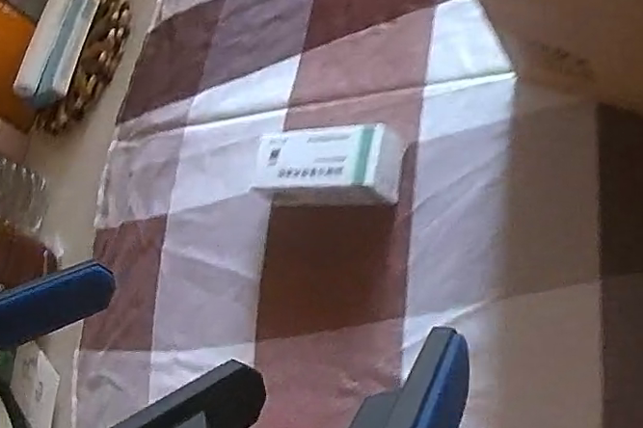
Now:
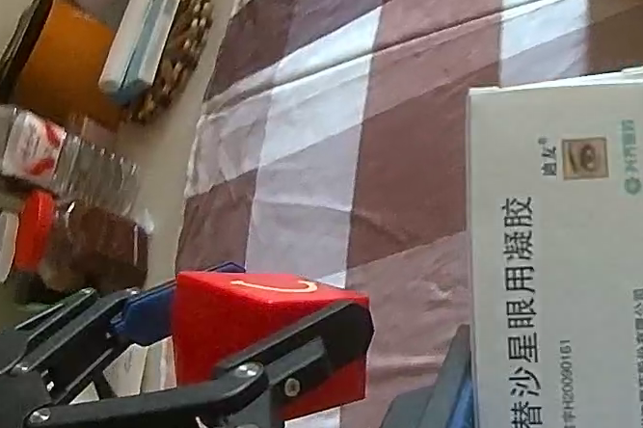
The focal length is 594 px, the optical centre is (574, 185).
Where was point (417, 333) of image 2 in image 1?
[326, 417]
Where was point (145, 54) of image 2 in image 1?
[60, 60]
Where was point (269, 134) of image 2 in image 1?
[180, 178]
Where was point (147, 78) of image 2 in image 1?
[61, 88]
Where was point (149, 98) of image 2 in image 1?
[63, 110]
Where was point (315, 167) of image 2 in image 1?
[225, 224]
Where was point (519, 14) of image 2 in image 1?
[441, 92]
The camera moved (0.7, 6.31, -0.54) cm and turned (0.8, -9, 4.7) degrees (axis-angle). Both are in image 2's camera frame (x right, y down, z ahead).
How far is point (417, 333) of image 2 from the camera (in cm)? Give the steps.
In image 1: (326, 417)
Lens distortion: too large to triangulate
Depth ≈ 31.9 cm
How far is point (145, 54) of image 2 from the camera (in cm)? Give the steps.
In image 1: (60, 60)
Lens distortion: too large to triangulate
Depth ≈ 50.7 cm
